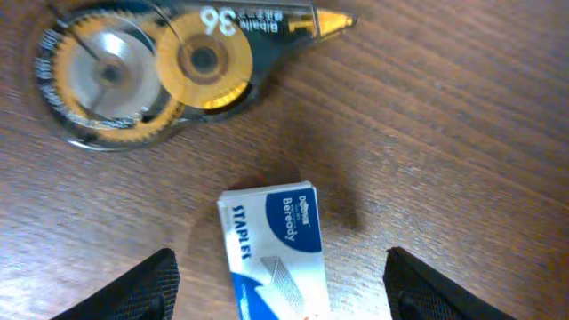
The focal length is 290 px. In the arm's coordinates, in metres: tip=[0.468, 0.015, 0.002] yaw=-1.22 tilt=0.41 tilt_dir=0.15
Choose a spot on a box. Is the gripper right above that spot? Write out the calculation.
Box: pixel (269, 214)
Going straight down, the gripper lands at: (282, 263)
Error right in the image ≈ -0.004 m
Error up in the image ≈ 0.018 m
Image right, in the arm's axes = (cos(yaw), sin(yaw)) = (cos(-1.22), sin(-1.22)) = (0.344, -0.939)
Image up, in the arm's axes = (-sin(yaw), cos(yaw)) = (0.939, 0.344)
Move = error right × image right + error up × image up = -0.004 × (0.344, -0.939) + 0.018 × (0.939, 0.344) = (0.016, 0.010) m
Target = tip + move = (0.468, 0.015) + (0.016, 0.010) = (0.484, 0.025) m
Distance to move = √(0.016² + 0.010²) = 0.019 m
Lined up (within 0.02 m)? 0.019 < 0.02, so yes
